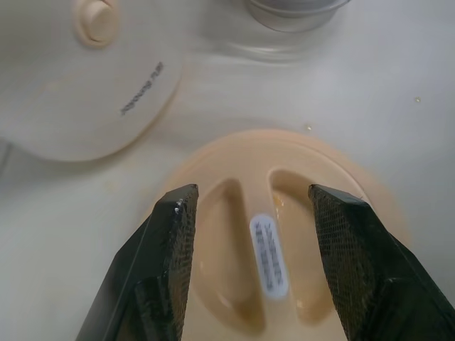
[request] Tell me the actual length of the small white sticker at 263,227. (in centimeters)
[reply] 3.9 cm.
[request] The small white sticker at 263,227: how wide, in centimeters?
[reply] 1.2 cm.
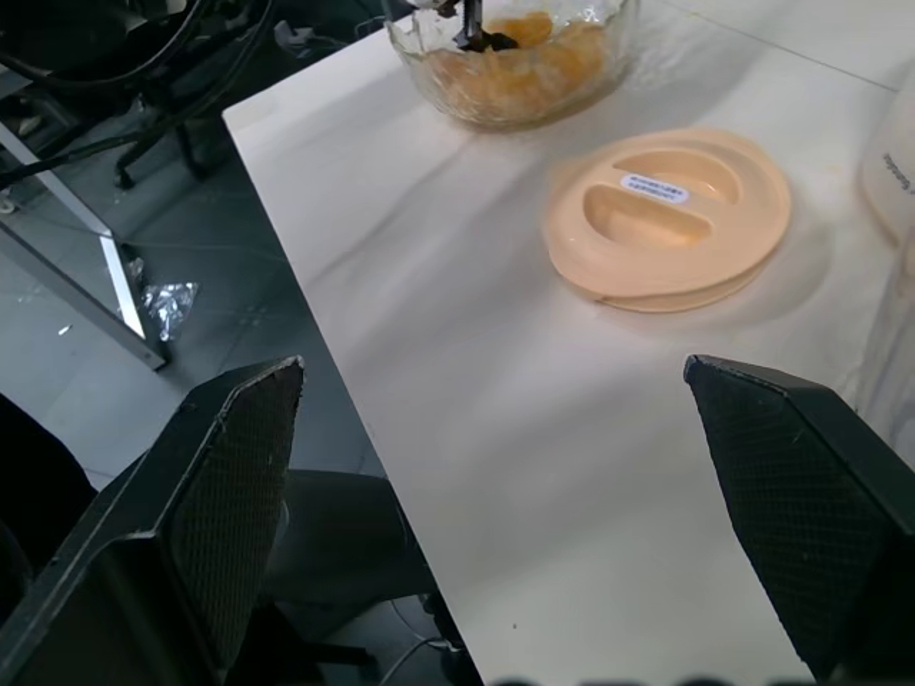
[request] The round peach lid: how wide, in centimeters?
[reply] 12.6 cm.
